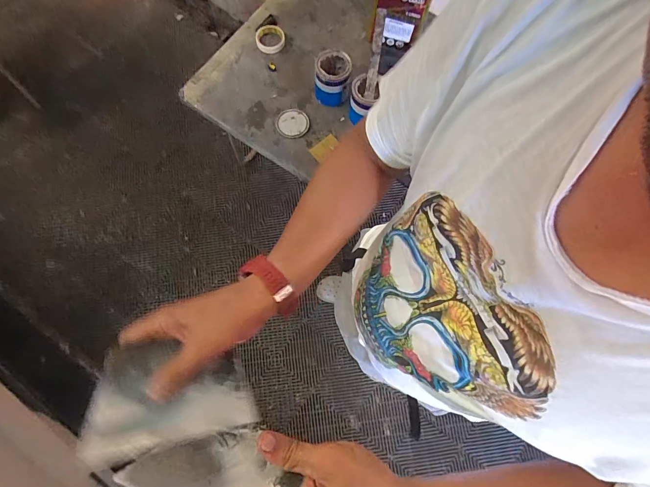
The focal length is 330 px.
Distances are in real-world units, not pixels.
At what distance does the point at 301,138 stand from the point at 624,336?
3.035ft

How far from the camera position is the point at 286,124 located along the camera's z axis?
40.16 inches

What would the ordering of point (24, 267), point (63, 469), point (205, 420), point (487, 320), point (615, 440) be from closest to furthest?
point (615, 440) → point (487, 320) → point (205, 420) → point (63, 469) → point (24, 267)

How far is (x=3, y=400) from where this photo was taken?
987mm

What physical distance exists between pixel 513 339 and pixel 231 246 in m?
1.411

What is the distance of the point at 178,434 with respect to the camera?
309mm

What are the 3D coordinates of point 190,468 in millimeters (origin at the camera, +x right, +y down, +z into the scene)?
(-113, 189, 280)

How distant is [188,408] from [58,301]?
151.8cm

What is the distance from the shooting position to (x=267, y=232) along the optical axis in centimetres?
158.2

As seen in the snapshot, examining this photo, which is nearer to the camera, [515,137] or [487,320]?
[515,137]

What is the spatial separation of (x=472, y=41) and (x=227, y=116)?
897 millimetres

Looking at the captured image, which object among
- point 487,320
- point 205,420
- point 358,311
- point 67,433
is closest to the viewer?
point 487,320

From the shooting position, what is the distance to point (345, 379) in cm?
142.7

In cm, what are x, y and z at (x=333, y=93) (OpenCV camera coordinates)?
(2.6, -45.1, 100.3)

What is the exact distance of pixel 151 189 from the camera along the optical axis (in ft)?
5.098

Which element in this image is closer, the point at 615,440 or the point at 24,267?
the point at 615,440

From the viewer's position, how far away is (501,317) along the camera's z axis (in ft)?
0.857

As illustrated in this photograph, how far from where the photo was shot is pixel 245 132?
1.032 metres

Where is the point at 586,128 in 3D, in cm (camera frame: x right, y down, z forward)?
(14.5, -6.4, 18.6)

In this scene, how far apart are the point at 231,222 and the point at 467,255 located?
141.0cm

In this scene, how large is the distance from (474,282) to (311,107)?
92.0 cm

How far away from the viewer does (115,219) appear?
1.568 meters

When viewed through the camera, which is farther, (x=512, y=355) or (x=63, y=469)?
(x=63, y=469)
